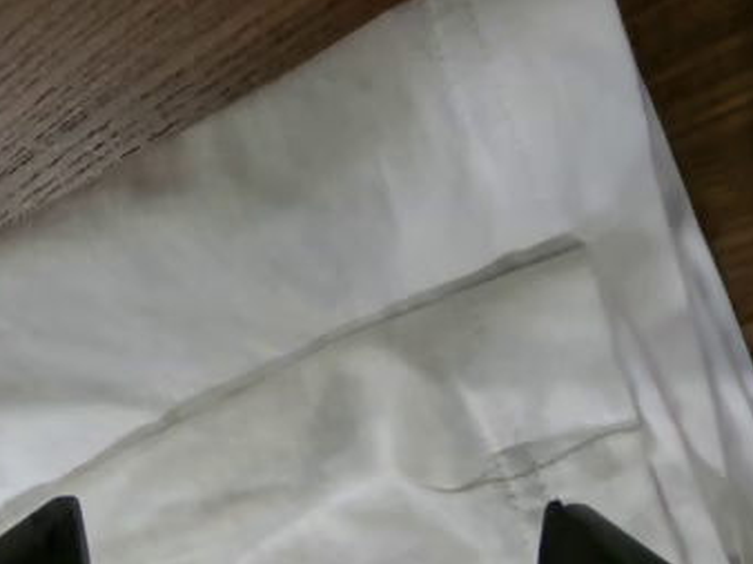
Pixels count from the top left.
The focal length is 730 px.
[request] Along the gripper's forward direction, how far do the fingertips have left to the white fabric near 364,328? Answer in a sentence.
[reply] The approach depth from the fingertips to the white fabric near 364,328 is about 4.9 centimetres.
